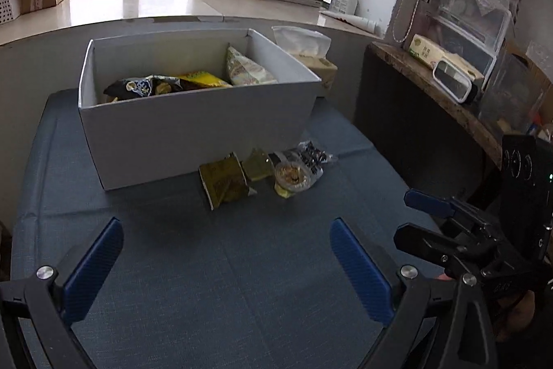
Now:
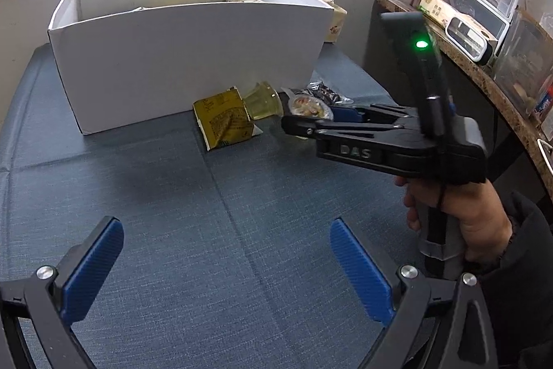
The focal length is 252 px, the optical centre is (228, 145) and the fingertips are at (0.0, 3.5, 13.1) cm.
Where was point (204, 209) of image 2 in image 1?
[209, 256]
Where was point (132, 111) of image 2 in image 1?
[147, 173]
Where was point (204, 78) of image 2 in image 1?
[207, 146]
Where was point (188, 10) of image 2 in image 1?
[195, 97]
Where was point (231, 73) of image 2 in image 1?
[230, 142]
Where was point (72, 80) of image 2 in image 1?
[98, 148]
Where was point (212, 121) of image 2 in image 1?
[215, 185]
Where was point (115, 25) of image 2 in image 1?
[133, 109]
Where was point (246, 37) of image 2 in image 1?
[243, 114]
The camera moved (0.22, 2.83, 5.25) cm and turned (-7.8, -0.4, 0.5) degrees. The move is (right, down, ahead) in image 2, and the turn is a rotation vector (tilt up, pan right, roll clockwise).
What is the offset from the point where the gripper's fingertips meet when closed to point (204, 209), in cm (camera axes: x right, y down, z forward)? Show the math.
Match in image 1: (209, 256)
Lens distortion: small
With the camera's turn undone = (209, 256) rotated by (7.8, 0.4, -0.5) degrees = (212, 217)
Disparity in x = 212 - 204 = 8 px, too small to triangulate
Estimated depth: about 20.0 cm
Right of the camera: about -2.0 cm
Down from the camera: about 5.2 cm
From the fingertips = (right, down, depth) - fingertips = (-2.0, 5.2, 20.0) - (0.0, 3.5, 13.1) = (-2.0, 1.7, 6.9) cm
Would closing now pinch that exact spot? no
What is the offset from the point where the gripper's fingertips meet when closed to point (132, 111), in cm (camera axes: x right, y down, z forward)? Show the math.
Match in image 1: (147, 173)
Lens distortion: too large to triangulate
Estimated depth: about 23.6 cm
Right of the camera: about -9.6 cm
Down from the camera: about -3.4 cm
From the fingertips = (right, down, depth) - fingertips = (-9.6, -3.4, 23.6) - (0.0, 3.5, 13.1) = (-9.6, -6.9, 10.5) cm
Would closing now pinch that exact spot? no
